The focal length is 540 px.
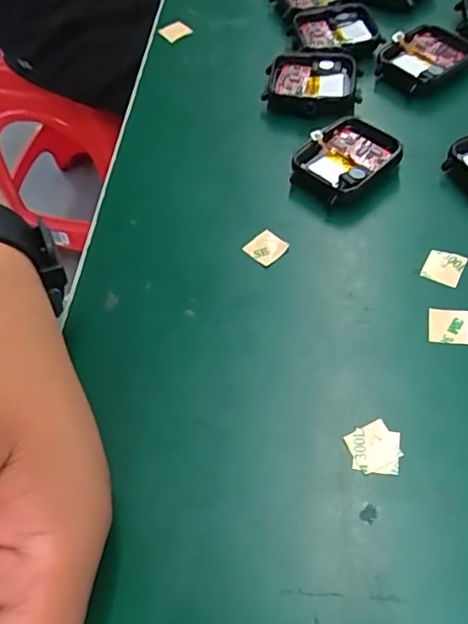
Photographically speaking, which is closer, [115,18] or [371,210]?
[371,210]

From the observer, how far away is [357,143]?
255mm

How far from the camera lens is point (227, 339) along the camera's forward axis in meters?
0.21

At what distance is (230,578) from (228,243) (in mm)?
138

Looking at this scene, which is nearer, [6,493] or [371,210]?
[6,493]

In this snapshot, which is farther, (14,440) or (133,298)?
(133,298)

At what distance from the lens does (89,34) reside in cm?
71.8

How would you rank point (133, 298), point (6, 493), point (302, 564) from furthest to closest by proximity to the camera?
point (133, 298) > point (302, 564) > point (6, 493)

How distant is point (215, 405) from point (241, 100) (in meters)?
0.18

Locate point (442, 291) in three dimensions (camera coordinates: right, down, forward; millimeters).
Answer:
(83, -8, 212)

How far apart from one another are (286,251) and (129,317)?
0.07 m

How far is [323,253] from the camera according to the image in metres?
0.23

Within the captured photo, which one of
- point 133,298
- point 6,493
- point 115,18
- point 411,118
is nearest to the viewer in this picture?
point 6,493

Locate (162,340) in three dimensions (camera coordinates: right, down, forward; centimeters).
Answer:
(-2.7, 1.2, 21.3)

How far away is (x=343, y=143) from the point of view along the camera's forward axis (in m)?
0.26

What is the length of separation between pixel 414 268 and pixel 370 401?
2.50 inches

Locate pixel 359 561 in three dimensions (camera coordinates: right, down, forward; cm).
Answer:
(3.8, 7.6, 15.7)

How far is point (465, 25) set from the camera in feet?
0.99

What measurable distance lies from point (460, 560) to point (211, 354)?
11.1 centimetres

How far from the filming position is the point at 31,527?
129 millimetres

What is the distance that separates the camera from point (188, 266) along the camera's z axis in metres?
0.23

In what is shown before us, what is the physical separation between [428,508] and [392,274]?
95mm

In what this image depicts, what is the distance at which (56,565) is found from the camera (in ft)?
0.42
